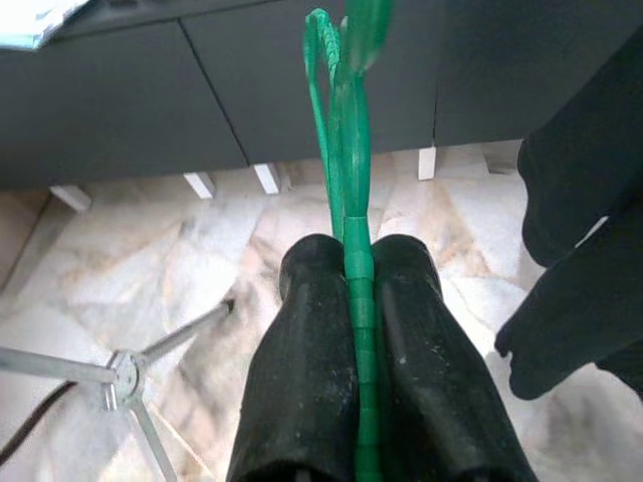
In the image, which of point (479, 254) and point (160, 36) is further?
point (479, 254)

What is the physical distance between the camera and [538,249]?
0.362m

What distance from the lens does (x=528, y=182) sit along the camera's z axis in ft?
1.196

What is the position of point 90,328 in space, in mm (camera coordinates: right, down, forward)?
(-564, 219, 987)

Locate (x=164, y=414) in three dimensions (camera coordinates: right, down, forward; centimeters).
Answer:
(-33.1, 36.8, 84.9)

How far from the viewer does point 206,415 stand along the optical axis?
833 millimetres

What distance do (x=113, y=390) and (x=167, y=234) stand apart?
592 millimetres

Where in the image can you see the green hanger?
(351, 201)

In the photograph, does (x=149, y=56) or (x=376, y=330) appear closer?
(x=376, y=330)

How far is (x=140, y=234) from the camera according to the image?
1.104 m

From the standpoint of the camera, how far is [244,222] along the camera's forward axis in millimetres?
1051

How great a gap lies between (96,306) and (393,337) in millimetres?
1122

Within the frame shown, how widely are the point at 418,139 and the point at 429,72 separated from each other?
158 millimetres

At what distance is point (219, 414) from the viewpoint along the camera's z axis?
2.718ft

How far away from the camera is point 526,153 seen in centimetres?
36.7

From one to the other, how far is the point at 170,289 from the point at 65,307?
0.956 feet

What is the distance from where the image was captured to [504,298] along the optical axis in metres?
0.828
